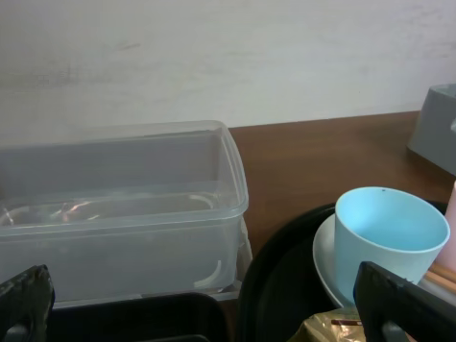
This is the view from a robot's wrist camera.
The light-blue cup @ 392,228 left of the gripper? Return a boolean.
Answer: False
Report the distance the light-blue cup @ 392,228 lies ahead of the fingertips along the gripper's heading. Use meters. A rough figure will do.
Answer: 0.15 m.
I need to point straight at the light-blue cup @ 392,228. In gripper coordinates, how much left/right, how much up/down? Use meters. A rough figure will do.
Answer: 0.16 m to the right, then 0.09 m down.
